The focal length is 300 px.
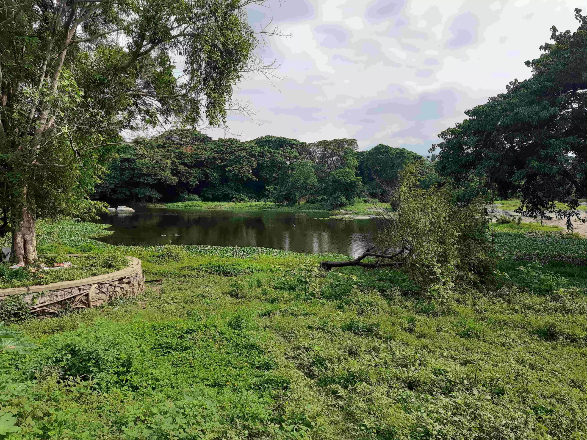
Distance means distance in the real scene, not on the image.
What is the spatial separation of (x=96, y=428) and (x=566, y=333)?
27.1 ft

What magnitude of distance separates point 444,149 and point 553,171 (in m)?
5.19

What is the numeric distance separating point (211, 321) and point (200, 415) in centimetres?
330

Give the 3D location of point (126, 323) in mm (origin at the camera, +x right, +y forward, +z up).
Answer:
(-3593, 6512, -2224)

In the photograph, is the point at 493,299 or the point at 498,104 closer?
the point at 493,299

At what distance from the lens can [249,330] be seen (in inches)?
255

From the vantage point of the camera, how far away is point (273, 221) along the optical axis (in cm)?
3788

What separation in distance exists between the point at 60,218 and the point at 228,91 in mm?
7215

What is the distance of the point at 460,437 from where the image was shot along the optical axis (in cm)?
333

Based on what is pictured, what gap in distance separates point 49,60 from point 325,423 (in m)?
11.8

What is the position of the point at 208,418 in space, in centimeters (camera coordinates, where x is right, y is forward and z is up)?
(-100, 358, -234)

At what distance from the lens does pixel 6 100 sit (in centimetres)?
896

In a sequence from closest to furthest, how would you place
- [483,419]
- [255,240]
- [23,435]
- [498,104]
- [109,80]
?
[23,435], [483,419], [109,80], [498,104], [255,240]

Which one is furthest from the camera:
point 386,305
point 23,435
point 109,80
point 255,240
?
point 255,240

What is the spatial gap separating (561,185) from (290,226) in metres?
24.0

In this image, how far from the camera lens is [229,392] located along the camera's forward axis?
4.22 metres

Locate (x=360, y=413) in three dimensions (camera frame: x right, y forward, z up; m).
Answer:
(0.87, 3.90, -2.49)

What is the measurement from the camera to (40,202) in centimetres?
903

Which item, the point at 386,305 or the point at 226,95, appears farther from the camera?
the point at 226,95

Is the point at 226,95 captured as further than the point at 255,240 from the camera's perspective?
No

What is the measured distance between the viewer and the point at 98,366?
14.8ft

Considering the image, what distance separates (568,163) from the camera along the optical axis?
11.4 meters

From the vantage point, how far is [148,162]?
182 ft
